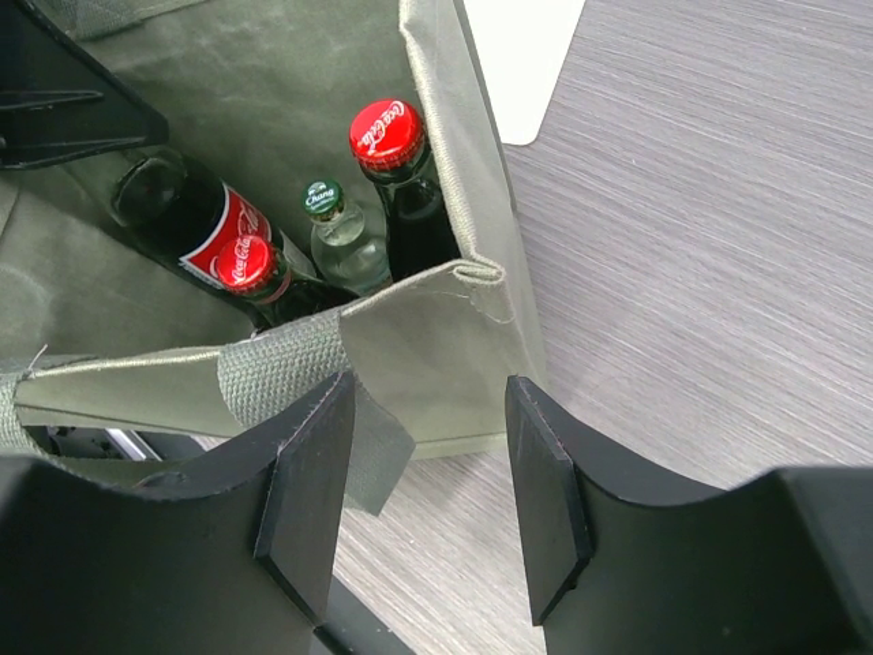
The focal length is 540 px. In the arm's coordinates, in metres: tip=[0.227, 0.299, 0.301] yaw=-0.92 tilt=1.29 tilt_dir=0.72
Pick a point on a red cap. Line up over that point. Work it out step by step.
Red cap: pixel (386, 135)
Going straight down, the gripper lands at: (520, 497)
Error right in the image ≈ -0.015 m
Error up in the image ≈ 0.092 m
Image right, in the arm's axes = (cos(yaw), sin(yaw)) = (cos(-0.92), sin(-0.92)) = (0.606, -0.796)
Image up, in the arm's axes = (-sin(yaw), cos(yaw)) = (0.796, 0.606)
Move = error right * image right + error up * image up = -0.015 * (0.606, -0.796) + 0.092 * (0.796, 0.606) = (0.064, 0.068) m
Goal = tip + move = (0.227, 0.299) + (0.064, 0.068) = (0.291, 0.367) m
Distance to move = sqrt(0.064^2 + 0.068^2) = 0.093 m
Lined up before moving (within 0.02 m)? 0.093 >= 0.02, so no
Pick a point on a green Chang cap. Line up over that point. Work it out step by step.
Green Chang cap: pixel (322, 198)
Going straight down, the gripper lands at: (520, 497)
Error right in the image ≈ -0.095 m
Error up in the image ≈ 0.159 m
Image right, in the arm's axes = (cos(yaw), sin(yaw)) = (cos(-0.92), sin(-0.92)) = (0.606, -0.796)
Image up, in the arm's axes = (-sin(yaw), cos(yaw)) = (0.796, 0.606)
Move = error right * image right + error up * image up = -0.095 * (0.606, -0.796) + 0.159 * (0.796, 0.606) = (0.069, 0.172) m
Goal = tip + move = (0.227, 0.299) + (0.069, 0.172) = (0.296, 0.471) m
Distance to move = sqrt(0.069^2 + 0.172^2) = 0.185 m
Lined up before moving (within 0.02 m)? 0.185 >= 0.02, so no
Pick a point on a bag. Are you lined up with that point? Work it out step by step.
Bag: pixel (259, 85)
Going straight down, the gripper lands at: (520, 497)
Error right in the image ≈ -0.113 m
Error up in the image ≈ 0.199 m
Image right, in the arm's axes = (cos(yaw), sin(yaw)) = (cos(-0.92), sin(-0.92)) = (0.606, -0.796)
Image up, in the arm's axes = (-sin(yaw), cos(yaw)) = (0.796, 0.606)
Move = error right * image right + error up * image up = -0.113 * (0.606, -0.796) + 0.199 * (0.796, 0.606) = (0.090, 0.211) m
Goal = tip + move = (0.227, 0.299) + (0.090, 0.211) = (0.317, 0.510) m
Distance to move = sqrt(0.090^2 + 0.211^2) = 0.229 m
Lined up (within 0.02 m)? 0.229 >= 0.02, so no
